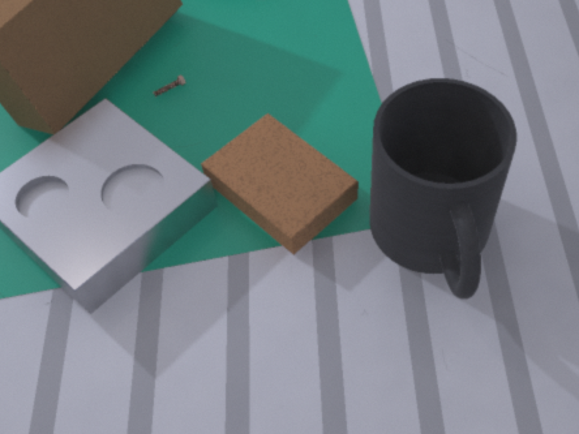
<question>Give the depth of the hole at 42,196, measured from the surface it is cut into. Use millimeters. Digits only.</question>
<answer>5</answer>
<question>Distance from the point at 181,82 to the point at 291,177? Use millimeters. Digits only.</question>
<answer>123</answer>
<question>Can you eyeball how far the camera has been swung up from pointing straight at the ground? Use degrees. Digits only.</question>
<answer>34</answer>
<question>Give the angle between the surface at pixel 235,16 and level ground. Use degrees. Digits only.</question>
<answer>0</answer>
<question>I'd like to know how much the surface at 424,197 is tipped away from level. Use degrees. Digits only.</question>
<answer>90</answer>
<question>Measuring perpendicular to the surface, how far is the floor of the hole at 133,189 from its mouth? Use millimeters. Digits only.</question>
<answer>4</answer>
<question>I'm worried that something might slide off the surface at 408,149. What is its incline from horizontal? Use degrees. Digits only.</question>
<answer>90</answer>
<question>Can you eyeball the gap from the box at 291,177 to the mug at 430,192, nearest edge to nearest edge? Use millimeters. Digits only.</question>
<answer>10</answer>
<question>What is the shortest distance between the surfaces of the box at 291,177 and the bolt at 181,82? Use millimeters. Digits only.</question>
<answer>72</answer>
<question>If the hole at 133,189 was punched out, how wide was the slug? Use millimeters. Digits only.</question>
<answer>36</answer>
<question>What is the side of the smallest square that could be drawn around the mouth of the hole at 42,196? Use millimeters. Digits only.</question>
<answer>30</answer>
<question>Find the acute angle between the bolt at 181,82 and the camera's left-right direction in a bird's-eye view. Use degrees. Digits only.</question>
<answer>35</answer>
